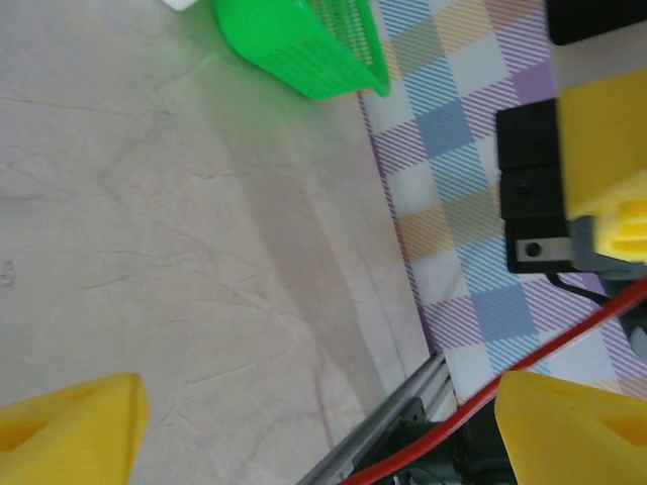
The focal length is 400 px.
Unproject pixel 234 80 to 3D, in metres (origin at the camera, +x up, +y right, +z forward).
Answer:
(0.155, -0.079, 0.375)

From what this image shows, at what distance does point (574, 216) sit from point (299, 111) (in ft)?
1.39

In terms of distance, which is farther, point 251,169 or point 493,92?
point 493,92

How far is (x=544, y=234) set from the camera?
0.519 ft

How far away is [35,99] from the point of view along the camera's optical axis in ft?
0.66

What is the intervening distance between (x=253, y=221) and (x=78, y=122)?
14.9cm

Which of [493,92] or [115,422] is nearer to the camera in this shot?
[115,422]

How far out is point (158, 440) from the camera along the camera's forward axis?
206 millimetres

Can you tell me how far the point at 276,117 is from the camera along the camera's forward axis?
1.405 feet

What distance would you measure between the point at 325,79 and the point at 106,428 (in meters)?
0.43

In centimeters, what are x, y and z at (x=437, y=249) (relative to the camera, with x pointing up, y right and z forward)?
(-1.0, 22.3, 74.2)

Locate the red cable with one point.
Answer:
(547,350)

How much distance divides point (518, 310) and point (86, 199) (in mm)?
677

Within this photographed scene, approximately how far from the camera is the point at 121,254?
0.721ft

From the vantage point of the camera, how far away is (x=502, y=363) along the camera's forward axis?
690mm

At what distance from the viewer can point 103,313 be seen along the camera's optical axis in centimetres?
20.1

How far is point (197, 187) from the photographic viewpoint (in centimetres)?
28.8

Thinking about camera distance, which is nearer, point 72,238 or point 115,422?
point 115,422
